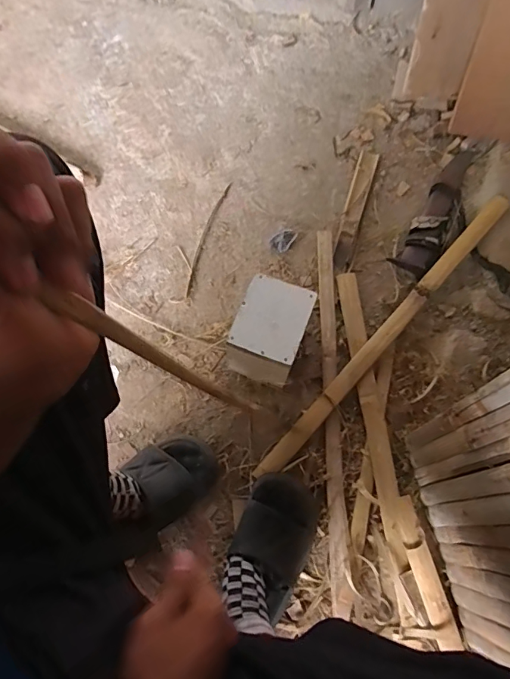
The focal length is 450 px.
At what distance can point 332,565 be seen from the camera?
26.33 inches

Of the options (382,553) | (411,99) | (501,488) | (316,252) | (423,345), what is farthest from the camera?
(411,99)

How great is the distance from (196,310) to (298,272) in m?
0.205

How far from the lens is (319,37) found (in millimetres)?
1062

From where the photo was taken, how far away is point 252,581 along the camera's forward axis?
600mm

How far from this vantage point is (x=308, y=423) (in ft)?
2.445

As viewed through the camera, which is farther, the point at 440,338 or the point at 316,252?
the point at 316,252

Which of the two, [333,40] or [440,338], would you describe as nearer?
[440,338]

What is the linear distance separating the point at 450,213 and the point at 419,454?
1.566ft

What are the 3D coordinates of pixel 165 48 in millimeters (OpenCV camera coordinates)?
(-201, -656, 1076)

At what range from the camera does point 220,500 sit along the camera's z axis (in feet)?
2.378

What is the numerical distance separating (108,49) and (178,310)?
0.660 meters

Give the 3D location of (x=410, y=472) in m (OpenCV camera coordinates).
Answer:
(0.249, 0.214, 0.705)

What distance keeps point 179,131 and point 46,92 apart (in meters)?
0.317

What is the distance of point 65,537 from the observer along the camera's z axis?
14.94 inches

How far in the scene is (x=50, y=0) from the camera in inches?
44.58

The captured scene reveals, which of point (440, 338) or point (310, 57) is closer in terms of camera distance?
point (440, 338)

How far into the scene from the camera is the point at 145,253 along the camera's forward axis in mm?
886

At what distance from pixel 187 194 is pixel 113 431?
1.596ft

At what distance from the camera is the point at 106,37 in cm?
107.7

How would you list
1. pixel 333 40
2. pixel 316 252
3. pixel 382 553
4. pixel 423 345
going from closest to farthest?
pixel 382 553 → pixel 423 345 → pixel 316 252 → pixel 333 40

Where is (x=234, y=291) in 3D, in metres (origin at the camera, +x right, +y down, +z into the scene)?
(-0.038, -0.087, 0.855)

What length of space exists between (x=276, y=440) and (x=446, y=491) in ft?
0.900
